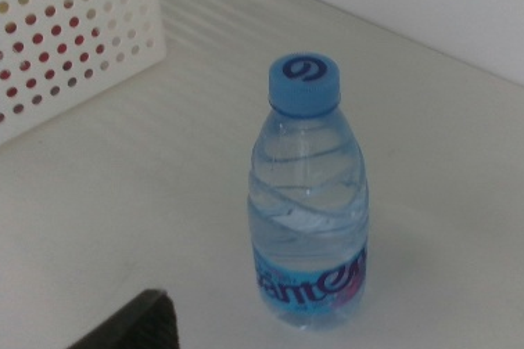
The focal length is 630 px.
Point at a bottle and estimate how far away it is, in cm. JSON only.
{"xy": [309, 193], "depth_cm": 28.5}
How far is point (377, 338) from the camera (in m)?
0.36
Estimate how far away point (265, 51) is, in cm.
58.8
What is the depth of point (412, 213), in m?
0.43
